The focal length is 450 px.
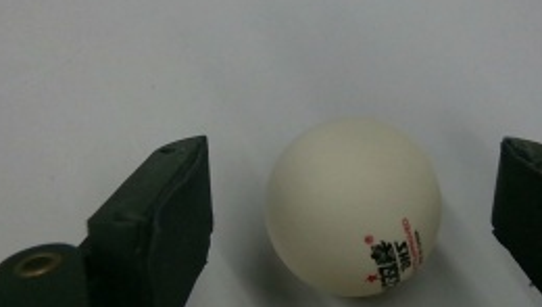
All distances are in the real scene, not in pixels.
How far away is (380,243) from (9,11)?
0.137m

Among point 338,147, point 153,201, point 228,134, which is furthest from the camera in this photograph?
point 228,134

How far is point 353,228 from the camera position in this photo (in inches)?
3.32

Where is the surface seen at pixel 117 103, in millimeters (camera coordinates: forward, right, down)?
(136, -44, -15)

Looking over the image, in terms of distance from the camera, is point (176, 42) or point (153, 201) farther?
point (176, 42)

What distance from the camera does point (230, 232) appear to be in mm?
121

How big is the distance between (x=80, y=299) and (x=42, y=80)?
0.101m

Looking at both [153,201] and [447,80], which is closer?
[153,201]

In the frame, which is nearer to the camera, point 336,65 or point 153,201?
point 153,201

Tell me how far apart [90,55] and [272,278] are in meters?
0.087

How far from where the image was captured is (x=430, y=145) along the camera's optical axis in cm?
12.8

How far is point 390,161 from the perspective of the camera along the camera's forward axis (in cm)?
8.8

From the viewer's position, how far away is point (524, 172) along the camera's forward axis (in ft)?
0.262

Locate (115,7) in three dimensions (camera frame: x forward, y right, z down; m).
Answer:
(0.150, -0.050, -0.047)

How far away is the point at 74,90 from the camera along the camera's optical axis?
13.8 centimetres

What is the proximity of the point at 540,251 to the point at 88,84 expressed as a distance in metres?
0.125

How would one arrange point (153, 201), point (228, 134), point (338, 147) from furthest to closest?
point (228, 134)
point (338, 147)
point (153, 201)

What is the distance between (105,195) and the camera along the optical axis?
0.126m

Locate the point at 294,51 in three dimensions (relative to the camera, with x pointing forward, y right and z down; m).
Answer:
(0.142, 0.008, -0.032)

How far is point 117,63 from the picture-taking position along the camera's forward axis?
0.464ft

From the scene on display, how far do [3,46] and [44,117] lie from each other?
3.0cm

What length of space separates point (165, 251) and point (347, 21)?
0.336ft

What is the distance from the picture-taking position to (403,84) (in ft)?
0.447
